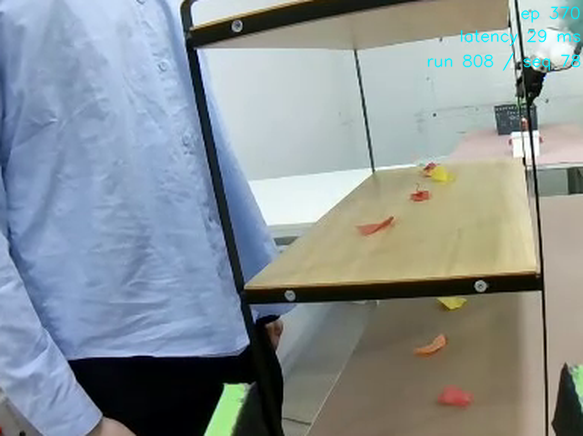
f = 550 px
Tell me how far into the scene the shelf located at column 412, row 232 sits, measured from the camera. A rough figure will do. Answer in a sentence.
Along the camera's viewing axis, the shelf located at column 412, row 232 is 0.4 m out.
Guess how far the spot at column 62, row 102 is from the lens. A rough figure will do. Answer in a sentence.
From where the picture was taken, the spot at column 62, row 102 is about 0.5 m away.
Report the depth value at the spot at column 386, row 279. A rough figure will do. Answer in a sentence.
The image puts the spot at column 386, row 279 at a depth of 0.3 m.
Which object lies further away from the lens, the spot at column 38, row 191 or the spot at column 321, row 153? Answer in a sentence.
Comparing how far the spot at column 38, row 191 and the spot at column 321, row 153 are from the camera, the farther is the spot at column 321, row 153.
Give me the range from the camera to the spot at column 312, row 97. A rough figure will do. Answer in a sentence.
The image puts the spot at column 312, row 97 at a depth of 3.0 m.
